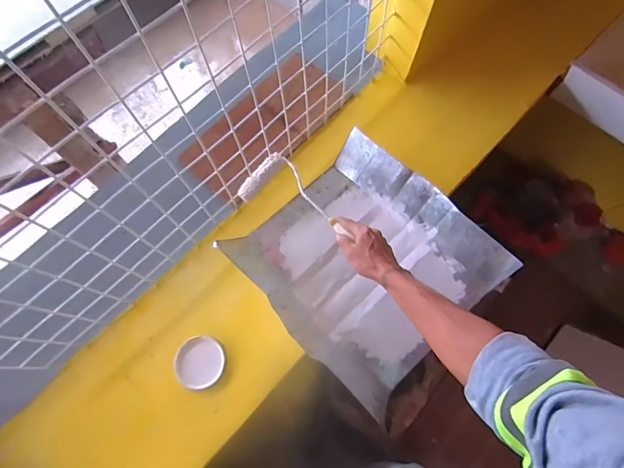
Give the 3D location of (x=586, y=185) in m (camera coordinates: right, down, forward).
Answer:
(1.033, -0.182, 1.425)

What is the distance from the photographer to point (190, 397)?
664 mm

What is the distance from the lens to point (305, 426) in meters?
1.214

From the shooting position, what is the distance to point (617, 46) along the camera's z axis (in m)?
0.973

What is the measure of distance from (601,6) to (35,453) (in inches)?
61.55

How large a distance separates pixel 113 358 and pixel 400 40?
0.848m

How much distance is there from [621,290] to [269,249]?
1515mm

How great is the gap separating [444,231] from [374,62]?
41.5 centimetres

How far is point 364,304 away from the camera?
71.8 cm

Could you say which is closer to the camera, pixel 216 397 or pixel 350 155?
pixel 216 397

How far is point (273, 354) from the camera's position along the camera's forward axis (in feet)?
2.432

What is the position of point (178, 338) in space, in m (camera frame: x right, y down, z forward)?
(-0.258, 0.200, 0.712)

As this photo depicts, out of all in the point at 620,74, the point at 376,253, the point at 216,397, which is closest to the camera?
the point at 376,253

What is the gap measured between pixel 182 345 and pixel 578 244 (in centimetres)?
149.8

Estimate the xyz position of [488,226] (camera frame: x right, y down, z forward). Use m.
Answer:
(0.711, -0.030, 1.523)

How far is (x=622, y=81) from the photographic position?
100.4 centimetres

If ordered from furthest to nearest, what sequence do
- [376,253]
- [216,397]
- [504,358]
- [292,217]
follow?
[292,217], [216,397], [376,253], [504,358]

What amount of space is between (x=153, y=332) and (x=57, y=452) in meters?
0.236

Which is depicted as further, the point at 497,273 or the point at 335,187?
the point at 335,187

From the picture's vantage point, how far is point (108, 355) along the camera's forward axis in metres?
0.694

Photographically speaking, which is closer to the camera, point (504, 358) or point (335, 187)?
point (504, 358)

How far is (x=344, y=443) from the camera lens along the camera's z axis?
47.68 inches

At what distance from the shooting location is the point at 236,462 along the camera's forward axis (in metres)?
1.109
